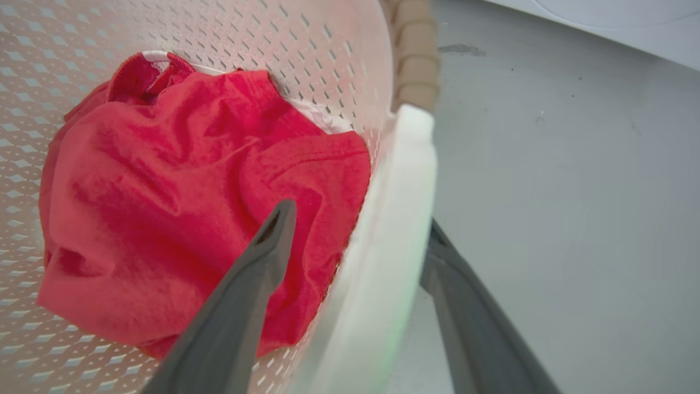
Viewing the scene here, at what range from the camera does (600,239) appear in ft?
0.75

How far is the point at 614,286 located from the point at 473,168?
147 millimetres

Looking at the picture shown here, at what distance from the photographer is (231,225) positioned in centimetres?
18.2

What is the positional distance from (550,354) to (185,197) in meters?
0.29

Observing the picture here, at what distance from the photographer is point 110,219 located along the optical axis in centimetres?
17.1

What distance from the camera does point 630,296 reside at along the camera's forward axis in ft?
0.72

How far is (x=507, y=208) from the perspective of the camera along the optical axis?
23.5 cm

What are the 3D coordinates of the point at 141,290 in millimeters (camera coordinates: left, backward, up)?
(130, -170, -59)

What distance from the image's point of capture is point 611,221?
0.23 m

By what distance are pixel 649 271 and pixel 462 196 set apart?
0.16m

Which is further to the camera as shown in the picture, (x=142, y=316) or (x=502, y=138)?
(x=502, y=138)

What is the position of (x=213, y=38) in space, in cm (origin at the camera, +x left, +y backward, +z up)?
(11.1, -22.0, 12.9)

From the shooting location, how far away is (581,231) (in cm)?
23.0

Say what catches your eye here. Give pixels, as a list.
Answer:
- white washer (577, 9)
- handle (416, 56)

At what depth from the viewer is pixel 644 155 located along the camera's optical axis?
0.23 meters

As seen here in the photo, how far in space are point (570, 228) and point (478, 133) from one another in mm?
108

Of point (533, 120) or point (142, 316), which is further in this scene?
point (533, 120)
